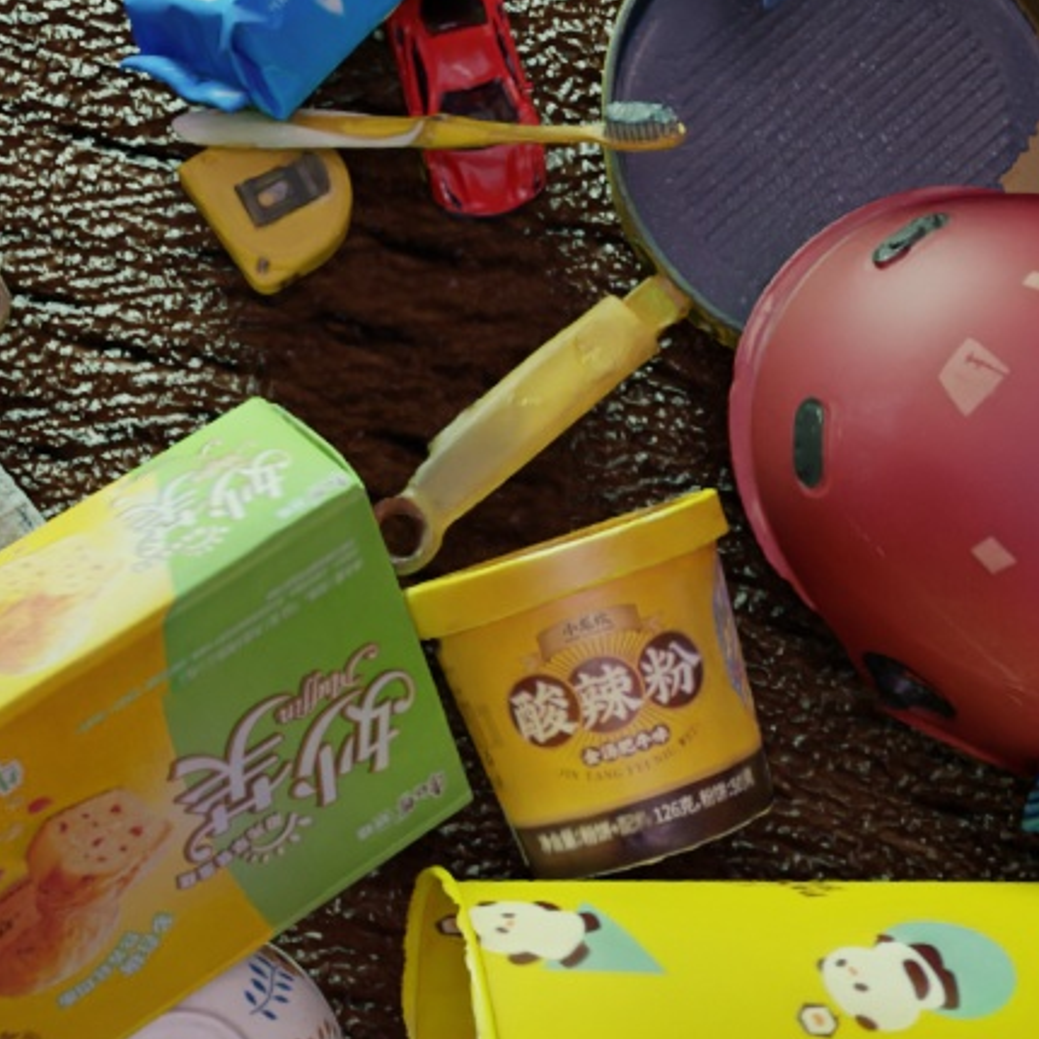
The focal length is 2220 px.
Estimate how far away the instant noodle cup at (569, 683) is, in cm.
79.0
